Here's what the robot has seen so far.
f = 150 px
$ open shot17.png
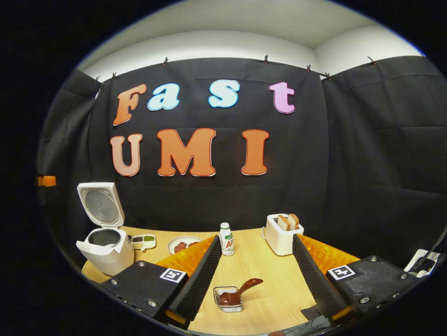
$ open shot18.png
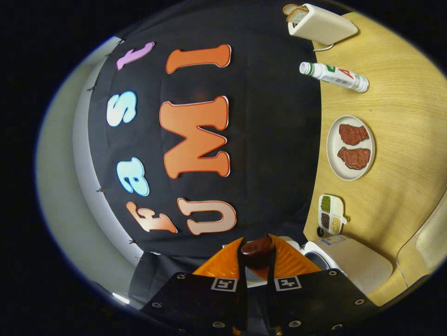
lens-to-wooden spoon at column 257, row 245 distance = 99 mm
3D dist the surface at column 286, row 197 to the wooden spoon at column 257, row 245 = 699 mm
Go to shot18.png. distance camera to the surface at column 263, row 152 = 631 mm
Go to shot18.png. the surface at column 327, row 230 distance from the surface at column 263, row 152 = 458 mm
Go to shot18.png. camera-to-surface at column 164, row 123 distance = 607 mm
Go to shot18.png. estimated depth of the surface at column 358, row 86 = 172 mm
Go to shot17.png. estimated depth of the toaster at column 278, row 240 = 510 mm
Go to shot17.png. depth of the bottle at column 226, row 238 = 563 mm
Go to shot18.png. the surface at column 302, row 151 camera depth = 615 mm
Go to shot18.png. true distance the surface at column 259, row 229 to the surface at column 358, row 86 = 911 mm
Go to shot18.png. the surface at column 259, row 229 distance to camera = 826 mm
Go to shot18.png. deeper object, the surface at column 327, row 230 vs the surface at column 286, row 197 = The surface at column 286, row 197
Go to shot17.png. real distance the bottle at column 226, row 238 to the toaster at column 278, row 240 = 217 mm
